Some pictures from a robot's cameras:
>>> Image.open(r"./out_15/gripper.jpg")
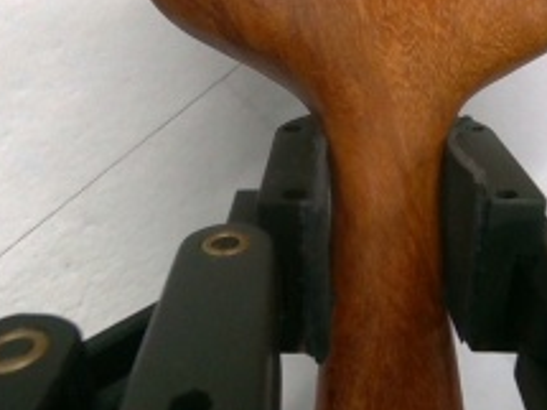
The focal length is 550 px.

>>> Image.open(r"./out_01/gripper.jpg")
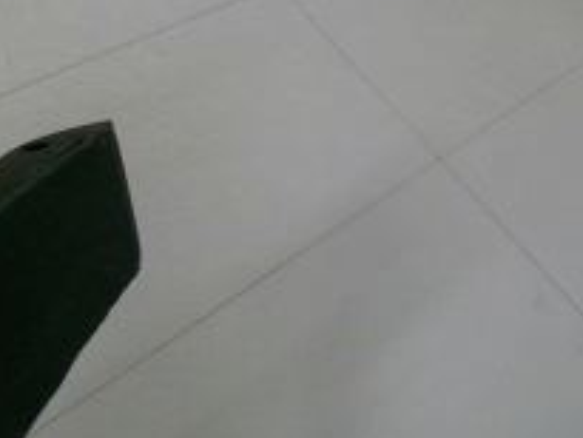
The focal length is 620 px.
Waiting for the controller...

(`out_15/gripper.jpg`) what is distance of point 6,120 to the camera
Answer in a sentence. The photo places point 6,120 at a depth of 16.3 centimeters.
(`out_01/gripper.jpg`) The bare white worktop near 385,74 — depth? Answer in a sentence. From the lens, the bare white worktop near 385,74 is about 21.9 centimeters away.
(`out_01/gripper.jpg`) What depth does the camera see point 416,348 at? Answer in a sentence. The distance from the camera to point 416,348 is 17.5 centimeters.
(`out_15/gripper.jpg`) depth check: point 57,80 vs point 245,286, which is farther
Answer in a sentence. Between point 57,80 and point 245,286, the greater distance from the camera belongs to point 57,80.
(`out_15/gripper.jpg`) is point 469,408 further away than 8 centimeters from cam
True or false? true
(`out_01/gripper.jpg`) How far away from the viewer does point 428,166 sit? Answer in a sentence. Judging by eye, point 428,166 is 20.3 centimeters from the camera.
